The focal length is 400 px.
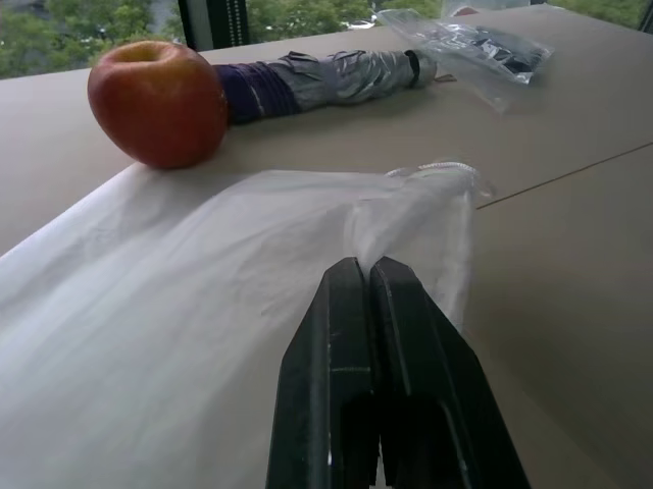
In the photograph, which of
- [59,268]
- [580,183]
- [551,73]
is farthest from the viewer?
[551,73]

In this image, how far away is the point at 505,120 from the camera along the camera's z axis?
35.8 cm

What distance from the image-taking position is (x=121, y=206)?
23.8cm

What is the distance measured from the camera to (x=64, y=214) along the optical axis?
0.23 meters

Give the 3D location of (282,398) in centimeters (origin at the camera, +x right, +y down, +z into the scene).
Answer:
(-0.7, 2.4, 6.2)

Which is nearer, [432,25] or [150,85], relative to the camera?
[150,85]

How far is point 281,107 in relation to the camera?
0.33m

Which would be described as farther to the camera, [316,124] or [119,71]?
[316,124]

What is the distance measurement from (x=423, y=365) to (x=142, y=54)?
278 mm

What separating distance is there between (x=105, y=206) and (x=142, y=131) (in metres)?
0.05

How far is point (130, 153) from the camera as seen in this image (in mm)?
266

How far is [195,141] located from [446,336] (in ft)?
0.80

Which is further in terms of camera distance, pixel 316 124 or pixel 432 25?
pixel 432 25

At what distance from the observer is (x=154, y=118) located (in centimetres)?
24.9

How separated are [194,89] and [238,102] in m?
0.06

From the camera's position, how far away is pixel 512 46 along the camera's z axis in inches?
17.32

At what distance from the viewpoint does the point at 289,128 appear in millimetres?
334

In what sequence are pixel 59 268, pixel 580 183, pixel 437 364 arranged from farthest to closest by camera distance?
pixel 580 183, pixel 59 268, pixel 437 364

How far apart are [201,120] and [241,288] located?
0.16 metres

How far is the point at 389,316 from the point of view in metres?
0.07

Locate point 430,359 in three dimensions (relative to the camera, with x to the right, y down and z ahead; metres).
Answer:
(0.016, 0.018, 0.062)

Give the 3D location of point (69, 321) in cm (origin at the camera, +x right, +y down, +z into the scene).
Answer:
(-11.0, 3.3, 17.1)

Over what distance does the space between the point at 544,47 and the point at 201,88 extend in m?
0.43
